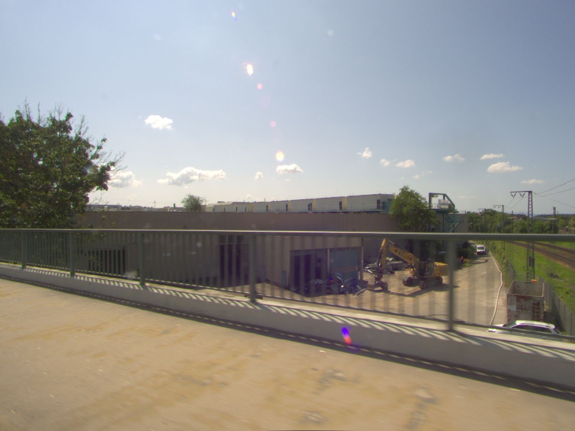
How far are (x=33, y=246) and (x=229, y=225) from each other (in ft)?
140

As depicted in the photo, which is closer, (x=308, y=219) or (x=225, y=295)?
(x=225, y=295)

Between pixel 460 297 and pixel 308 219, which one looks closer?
pixel 460 297

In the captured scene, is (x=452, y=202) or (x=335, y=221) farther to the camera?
(x=452, y=202)

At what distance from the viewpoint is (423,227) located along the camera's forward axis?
65.5 metres

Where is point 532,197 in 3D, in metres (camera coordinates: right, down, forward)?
(33.54, -2.36, 46.35)

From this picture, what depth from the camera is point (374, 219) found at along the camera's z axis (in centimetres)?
6650

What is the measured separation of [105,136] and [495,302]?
123 feet

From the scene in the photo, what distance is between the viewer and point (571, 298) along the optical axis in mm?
37635

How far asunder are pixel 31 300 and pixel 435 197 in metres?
76.1

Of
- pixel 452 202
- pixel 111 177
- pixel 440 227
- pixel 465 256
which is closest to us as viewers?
pixel 111 177

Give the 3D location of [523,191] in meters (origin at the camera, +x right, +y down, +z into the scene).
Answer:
(32.70, -3.20, 47.04)

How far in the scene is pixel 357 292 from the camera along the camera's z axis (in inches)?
1614

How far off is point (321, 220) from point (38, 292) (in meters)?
54.2

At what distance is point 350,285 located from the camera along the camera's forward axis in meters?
42.3

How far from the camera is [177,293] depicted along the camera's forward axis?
133ft

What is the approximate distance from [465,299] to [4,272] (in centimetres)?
3922

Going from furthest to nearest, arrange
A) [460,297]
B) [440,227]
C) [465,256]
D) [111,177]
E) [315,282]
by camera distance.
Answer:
[465,256] > [440,227] > [315,282] > [460,297] > [111,177]

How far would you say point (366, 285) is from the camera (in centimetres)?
4525

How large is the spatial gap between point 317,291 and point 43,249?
35601 mm

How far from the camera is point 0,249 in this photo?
10.1m

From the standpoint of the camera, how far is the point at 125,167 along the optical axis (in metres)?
20.5

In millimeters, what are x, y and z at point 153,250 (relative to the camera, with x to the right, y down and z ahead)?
(-2165, 555, 5851)
